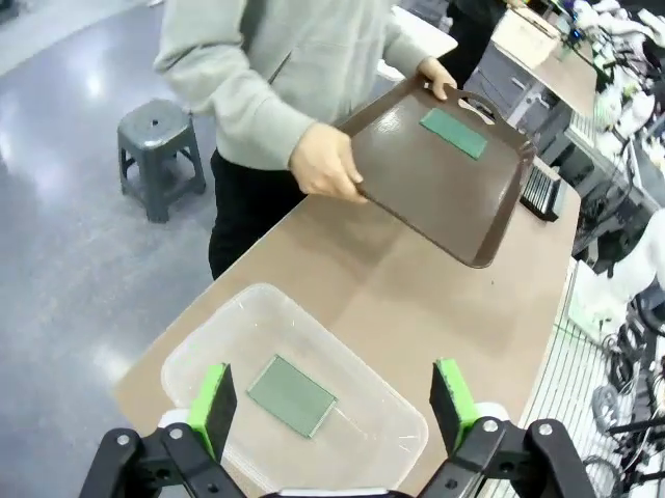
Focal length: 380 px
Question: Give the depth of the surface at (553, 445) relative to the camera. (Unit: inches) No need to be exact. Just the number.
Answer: 3

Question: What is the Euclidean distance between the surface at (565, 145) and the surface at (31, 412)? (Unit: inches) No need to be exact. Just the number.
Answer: 108

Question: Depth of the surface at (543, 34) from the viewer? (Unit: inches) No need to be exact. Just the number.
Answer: 53

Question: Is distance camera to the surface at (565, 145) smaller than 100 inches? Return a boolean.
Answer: True

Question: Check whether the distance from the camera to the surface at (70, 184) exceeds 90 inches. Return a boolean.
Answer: False

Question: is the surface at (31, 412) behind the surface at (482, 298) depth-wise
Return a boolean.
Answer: True

